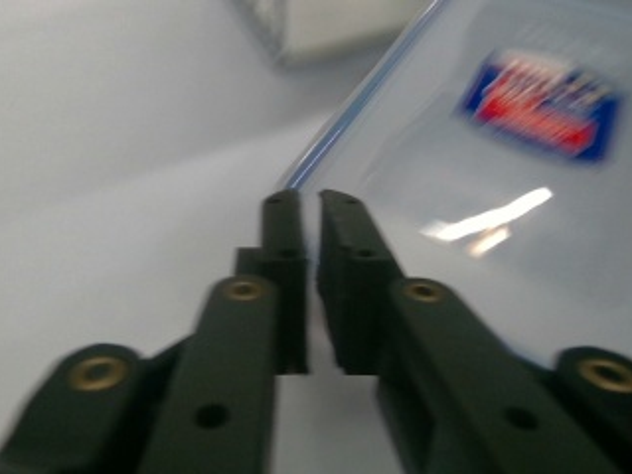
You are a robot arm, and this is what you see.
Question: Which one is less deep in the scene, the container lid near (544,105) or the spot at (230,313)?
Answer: The spot at (230,313).

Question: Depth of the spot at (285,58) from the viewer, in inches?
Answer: About 10.4in.

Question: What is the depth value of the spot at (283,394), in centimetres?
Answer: About 16.6cm.

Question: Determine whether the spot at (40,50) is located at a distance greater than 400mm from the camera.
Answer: Nope.

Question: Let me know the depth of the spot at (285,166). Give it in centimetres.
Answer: About 22.9cm.

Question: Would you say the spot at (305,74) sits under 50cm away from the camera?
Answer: Yep.

